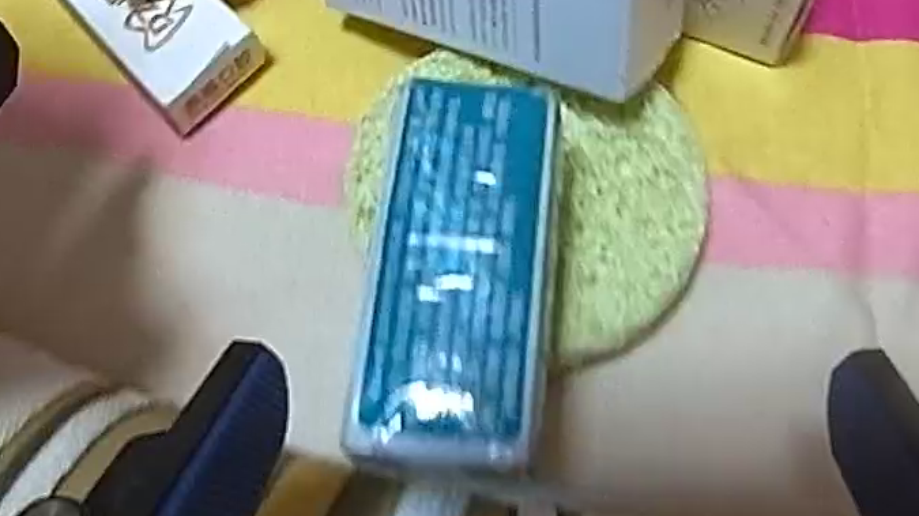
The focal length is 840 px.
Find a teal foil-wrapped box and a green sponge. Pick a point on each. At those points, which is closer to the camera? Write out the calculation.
Teal foil-wrapped box: pixel (452, 362), depth: about 13.1 cm
Green sponge: pixel (633, 172), depth: about 17.9 cm
Compare the depths: 13.1 < 17.9
Closer to the camera: teal foil-wrapped box
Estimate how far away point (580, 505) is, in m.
0.159
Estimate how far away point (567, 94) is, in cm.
18.7
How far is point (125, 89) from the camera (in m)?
0.201
